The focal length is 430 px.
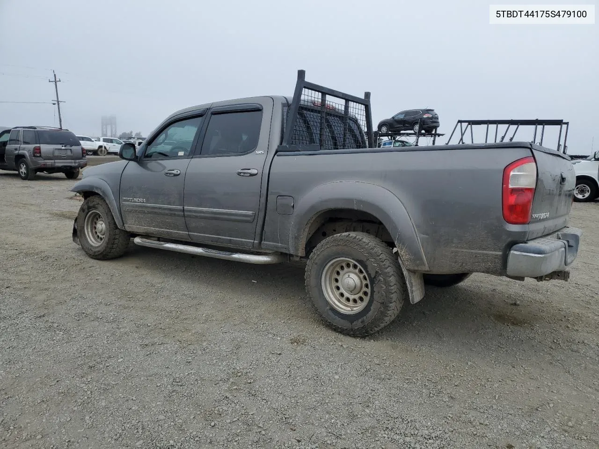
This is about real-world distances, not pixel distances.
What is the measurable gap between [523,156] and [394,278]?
115cm

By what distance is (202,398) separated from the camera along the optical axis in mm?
2480

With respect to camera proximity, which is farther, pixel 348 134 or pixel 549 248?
pixel 348 134

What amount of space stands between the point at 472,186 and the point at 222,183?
2259 mm

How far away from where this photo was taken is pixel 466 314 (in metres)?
3.88

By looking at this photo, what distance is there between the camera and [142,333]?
330 cm

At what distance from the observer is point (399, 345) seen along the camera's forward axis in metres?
3.23

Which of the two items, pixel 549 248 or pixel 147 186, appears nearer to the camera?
pixel 549 248

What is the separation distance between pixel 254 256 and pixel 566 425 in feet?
8.34

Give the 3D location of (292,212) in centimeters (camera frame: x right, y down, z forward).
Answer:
(-6, -10, 360)

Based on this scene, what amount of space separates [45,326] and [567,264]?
13.0 ft

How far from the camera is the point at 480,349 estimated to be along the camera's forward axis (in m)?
3.20

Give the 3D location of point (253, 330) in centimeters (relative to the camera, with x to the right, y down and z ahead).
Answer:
(-36, 85, 341)

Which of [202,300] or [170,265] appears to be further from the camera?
[170,265]

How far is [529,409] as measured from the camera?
245cm

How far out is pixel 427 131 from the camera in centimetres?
1836

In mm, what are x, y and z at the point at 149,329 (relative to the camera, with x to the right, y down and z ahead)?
(-1182, 825, 3377)

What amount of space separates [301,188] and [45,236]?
16.0 feet

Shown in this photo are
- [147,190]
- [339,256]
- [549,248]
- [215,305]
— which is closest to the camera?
[549,248]

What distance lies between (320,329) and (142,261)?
2.88 m

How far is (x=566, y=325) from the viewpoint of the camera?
3.68m

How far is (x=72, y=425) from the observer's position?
2217 mm

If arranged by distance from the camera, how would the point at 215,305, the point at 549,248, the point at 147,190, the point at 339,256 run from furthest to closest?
the point at 147,190 > the point at 215,305 > the point at 339,256 > the point at 549,248
